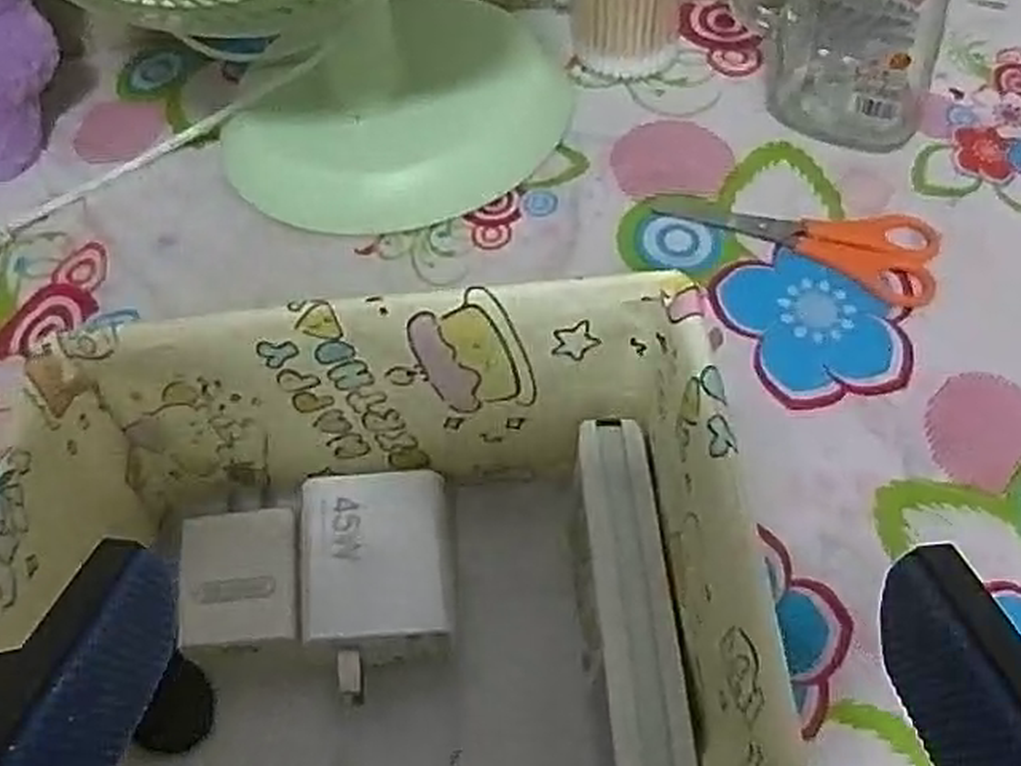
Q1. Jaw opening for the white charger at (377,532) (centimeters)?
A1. 4.6 cm.

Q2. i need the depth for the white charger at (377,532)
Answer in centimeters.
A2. 29.1 cm.

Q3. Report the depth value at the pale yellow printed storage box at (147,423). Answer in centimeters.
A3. 29.4 cm.

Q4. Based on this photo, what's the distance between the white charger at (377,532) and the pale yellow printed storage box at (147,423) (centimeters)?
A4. 8.1 cm.

